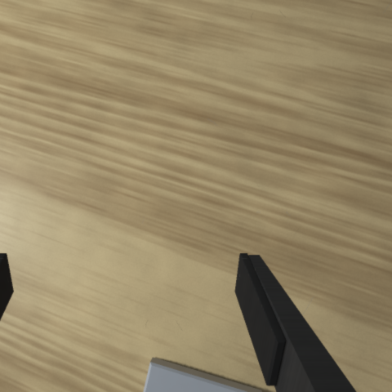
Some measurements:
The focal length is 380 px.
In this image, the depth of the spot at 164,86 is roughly 11 inches.
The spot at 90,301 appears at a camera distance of 10 inches.
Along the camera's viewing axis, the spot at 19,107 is 11 inches out.
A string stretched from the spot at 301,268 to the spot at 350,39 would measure 7 inches.
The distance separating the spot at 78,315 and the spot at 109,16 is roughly 9 inches.
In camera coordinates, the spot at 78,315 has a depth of 10 inches.
